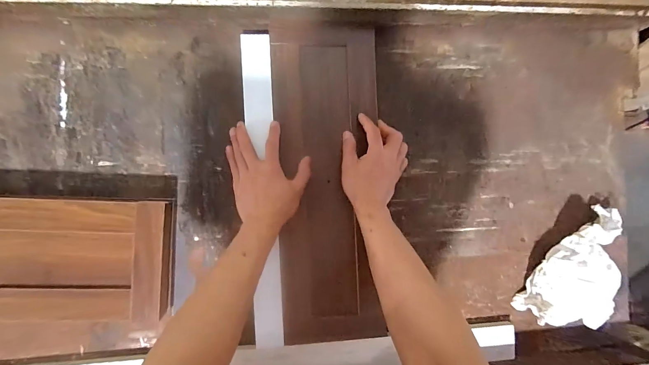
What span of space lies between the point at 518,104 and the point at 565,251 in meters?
0.270

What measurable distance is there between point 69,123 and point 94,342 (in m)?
0.351

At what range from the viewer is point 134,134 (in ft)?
1.580

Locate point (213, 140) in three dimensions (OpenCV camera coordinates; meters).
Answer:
(-0.182, -0.069, 0.491)

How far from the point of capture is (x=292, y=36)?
481 millimetres

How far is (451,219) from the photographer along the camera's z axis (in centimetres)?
53.1

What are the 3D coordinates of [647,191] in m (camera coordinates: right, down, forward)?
(1.522, 0.044, 1.409)

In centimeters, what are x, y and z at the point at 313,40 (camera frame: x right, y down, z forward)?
(-1.7, -23.0, 48.3)

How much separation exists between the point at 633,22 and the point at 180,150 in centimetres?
81.5

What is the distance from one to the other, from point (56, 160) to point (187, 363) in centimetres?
40.5

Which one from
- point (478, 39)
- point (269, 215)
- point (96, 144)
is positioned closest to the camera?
point (269, 215)

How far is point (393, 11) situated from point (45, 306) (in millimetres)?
717

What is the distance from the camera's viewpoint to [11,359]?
460 millimetres

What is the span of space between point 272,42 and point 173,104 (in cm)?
19.0

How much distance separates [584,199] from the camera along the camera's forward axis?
0.563 m

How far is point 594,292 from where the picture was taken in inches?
20.33

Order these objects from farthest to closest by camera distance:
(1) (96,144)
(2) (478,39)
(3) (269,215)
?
(2) (478,39)
(1) (96,144)
(3) (269,215)

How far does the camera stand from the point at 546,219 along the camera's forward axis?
544 millimetres

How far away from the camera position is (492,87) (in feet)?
1.747

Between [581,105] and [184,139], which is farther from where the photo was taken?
[581,105]

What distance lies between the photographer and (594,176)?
0.559 m

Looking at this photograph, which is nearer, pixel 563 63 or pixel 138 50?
pixel 138 50

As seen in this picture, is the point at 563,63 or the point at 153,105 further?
the point at 563,63
